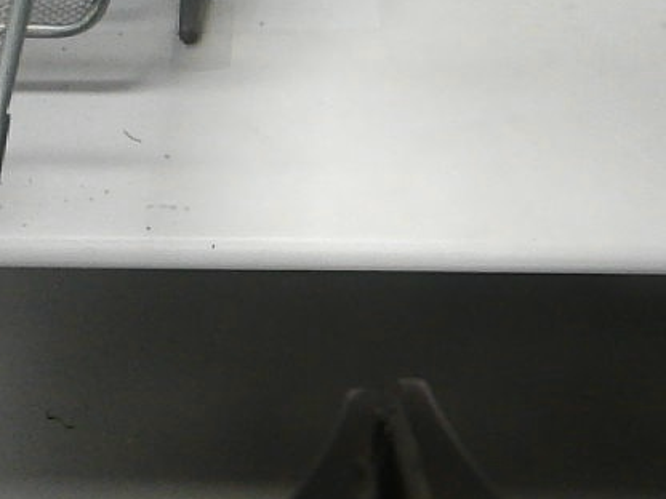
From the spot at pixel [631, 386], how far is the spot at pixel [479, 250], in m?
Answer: 0.738 metres
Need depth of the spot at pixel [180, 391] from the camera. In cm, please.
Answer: 108.6 centimetres
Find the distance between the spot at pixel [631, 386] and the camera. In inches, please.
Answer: 39.3 inches
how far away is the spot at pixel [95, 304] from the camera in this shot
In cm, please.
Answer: 114.1 centimetres
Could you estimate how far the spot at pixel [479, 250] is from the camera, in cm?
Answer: 35.4 centimetres
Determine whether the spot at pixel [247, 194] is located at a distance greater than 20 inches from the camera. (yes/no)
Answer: No
